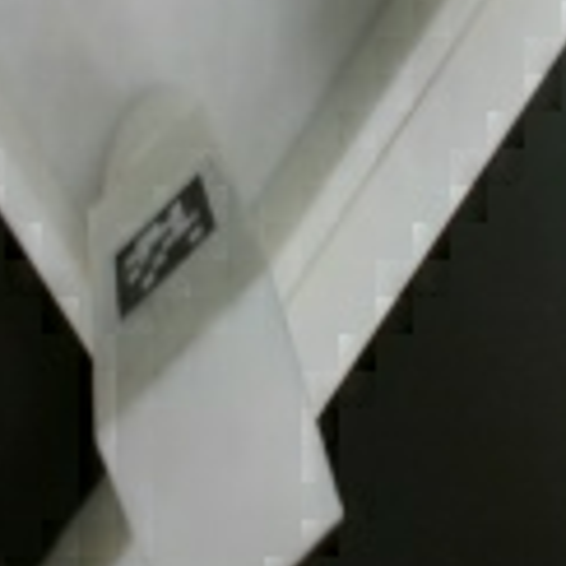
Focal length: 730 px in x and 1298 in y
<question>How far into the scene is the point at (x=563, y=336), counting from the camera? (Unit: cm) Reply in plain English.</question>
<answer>Roughly 24.7 centimetres.</answer>
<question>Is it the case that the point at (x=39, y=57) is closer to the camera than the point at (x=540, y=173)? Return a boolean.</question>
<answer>true</answer>
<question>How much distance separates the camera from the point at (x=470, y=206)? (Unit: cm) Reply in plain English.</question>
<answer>Looks like 22.6 centimetres.</answer>
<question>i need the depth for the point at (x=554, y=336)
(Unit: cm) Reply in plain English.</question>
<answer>Depth: 24.5 centimetres.</answer>
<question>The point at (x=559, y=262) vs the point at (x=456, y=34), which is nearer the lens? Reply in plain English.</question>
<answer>The point at (x=456, y=34) is closer to the camera.</answer>
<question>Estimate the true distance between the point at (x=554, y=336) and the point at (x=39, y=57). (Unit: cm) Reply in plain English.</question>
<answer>Estimated: 16.9 centimetres.</answer>
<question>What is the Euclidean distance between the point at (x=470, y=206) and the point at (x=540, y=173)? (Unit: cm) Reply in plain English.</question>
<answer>Roughly 2.4 centimetres in a straight line.</answer>
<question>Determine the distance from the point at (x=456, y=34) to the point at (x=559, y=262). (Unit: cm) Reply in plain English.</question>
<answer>8.0 centimetres</answer>
